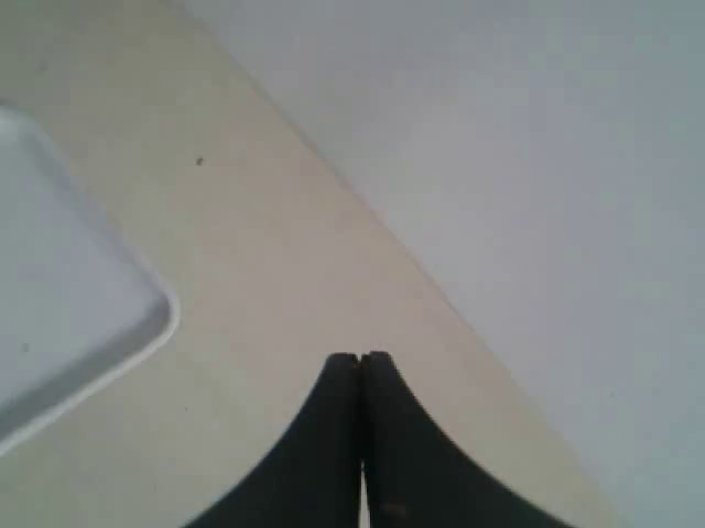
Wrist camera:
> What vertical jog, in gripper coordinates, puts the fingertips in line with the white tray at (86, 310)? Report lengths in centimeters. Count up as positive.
-7.6
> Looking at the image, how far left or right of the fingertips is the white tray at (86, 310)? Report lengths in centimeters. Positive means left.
+15.5
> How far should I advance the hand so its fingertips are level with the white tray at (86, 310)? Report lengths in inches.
7.4
